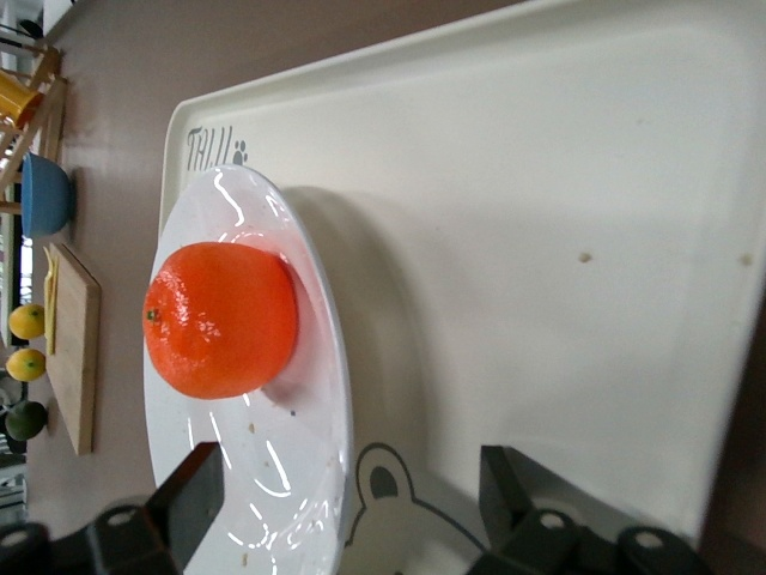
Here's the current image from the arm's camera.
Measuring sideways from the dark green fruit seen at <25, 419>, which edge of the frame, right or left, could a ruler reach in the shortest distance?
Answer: left
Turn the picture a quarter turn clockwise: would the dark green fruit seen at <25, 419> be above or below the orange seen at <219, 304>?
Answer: above
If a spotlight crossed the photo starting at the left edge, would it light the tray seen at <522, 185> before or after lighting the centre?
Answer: after
